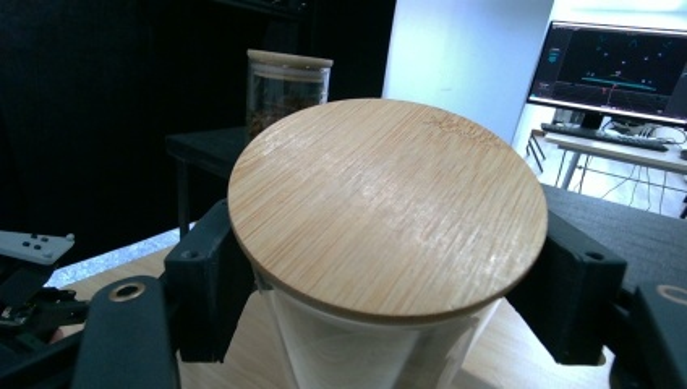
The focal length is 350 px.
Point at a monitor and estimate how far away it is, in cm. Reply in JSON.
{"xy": [611, 68], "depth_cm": 149.1}
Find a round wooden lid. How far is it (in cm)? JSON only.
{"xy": [388, 258], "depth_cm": 5.4}
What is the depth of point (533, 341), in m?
0.448
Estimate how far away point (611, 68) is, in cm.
149.1
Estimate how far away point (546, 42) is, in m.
1.556
